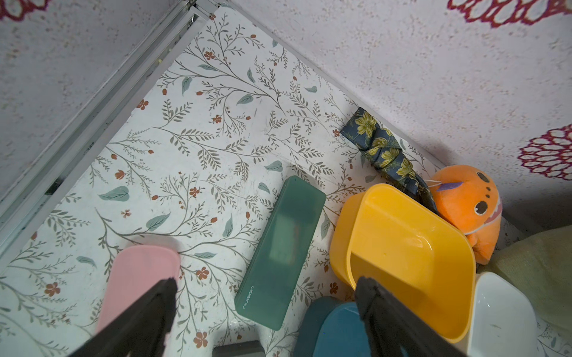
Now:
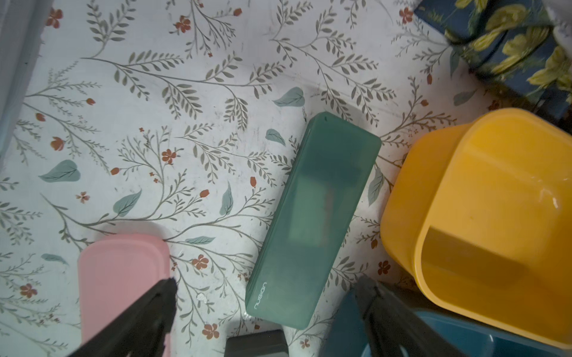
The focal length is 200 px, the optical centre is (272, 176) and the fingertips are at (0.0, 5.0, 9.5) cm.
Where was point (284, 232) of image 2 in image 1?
[267, 252]
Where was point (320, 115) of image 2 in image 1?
[292, 177]
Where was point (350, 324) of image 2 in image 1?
[312, 335]
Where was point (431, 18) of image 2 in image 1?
[348, 136]
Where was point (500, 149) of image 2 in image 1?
[389, 208]
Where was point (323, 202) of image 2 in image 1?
[293, 232]
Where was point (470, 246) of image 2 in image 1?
[387, 274]
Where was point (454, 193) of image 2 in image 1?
[371, 235]
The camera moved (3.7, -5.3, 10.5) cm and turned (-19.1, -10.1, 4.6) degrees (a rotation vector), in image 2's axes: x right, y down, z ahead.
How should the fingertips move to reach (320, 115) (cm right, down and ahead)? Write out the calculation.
In image 1: (292, 177)
Lens distortion: small, but non-square pixels can throw off triangulation
Estimated depth ≈ 18.1 cm
Right of the camera ≈ 4.3 cm
Down from the camera ≈ -5.2 cm
Offset = (right, down, depth) − fingertips = (4.3, -5.2, 18.1) − (0.0, 5.0, 9.5) = (4.3, -10.2, 8.6) cm
Would the fingertips close on that exact spot? no
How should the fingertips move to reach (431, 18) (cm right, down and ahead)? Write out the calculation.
In image 1: (348, 136)
Lens distortion: small
With the camera's turn undone = (348, 136) rotated by (19.1, 10.1, -4.6) degrees = (400, 40)
Parallax in x = 400 − 431 = -31 px
Pixels from centre = 400 − 272 = 128 px
Depth = (focal length × move right − pixels from centre × move ahead) / parallax = (200 × 3.7 − 128 × 10.5) / (-31) = (740 − 1344) / (-31) = -604 / (-31) = 19.5 cm
Right of the camera ≈ 15.7 cm
Down from the camera ≈ -14.5 cm
Offset = (right, down, depth) − fingertips = (15.7, -14.5, 19.5) − (0.0, 5.0, 9.5) = (15.7, -19.5, 10.0) cm
Would the fingertips close on that exact spot? no
